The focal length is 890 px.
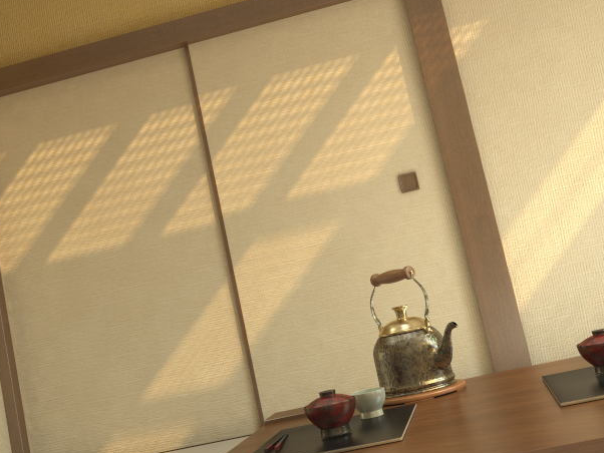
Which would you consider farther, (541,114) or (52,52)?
(52,52)

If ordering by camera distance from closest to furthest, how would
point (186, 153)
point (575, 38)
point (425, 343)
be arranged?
point (425, 343) → point (575, 38) → point (186, 153)

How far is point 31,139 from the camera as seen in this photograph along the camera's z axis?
5.29 m

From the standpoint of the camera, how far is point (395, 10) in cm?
490

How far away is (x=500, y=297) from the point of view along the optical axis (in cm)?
464

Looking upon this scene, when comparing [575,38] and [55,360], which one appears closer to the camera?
[575,38]

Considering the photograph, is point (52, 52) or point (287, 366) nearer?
point (287, 366)

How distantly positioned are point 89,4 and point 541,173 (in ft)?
9.16

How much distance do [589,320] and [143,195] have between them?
2541 mm

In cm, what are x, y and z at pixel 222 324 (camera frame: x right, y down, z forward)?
(-45, 54, 502)

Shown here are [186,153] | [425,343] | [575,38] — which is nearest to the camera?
[425,343]

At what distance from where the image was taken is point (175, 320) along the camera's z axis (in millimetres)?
5067

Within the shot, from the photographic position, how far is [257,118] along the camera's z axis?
5016 mm

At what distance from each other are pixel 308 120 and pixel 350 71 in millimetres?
361

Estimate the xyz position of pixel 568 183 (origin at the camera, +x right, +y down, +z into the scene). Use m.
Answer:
(1.40, -0.23, 4.68)

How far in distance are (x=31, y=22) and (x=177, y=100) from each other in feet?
3.43

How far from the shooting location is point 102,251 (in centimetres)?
517

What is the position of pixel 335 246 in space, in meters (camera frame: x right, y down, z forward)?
(0.18, 0.11, 4.89)

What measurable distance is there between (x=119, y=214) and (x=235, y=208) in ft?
2.29

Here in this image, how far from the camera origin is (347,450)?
1.53 meters

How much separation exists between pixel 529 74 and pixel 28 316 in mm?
3158

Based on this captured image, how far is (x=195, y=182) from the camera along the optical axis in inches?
200

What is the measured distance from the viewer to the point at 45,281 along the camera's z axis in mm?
5230
